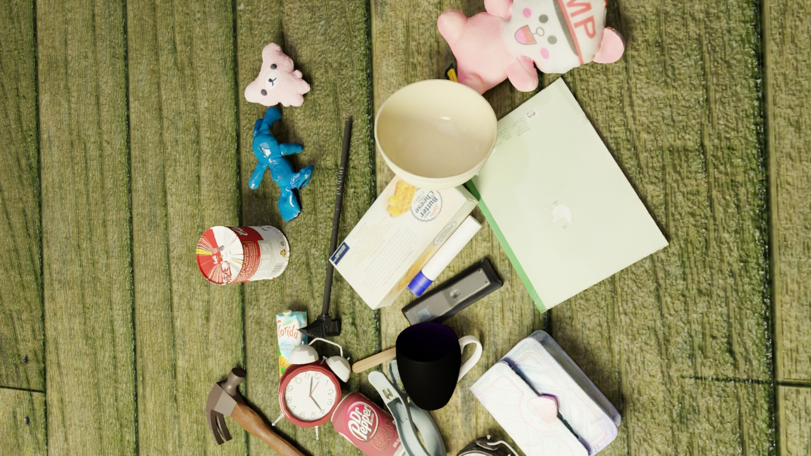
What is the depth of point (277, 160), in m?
0.86
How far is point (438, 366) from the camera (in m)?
0.75
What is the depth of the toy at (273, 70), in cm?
90.4
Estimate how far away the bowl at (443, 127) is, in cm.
73.7
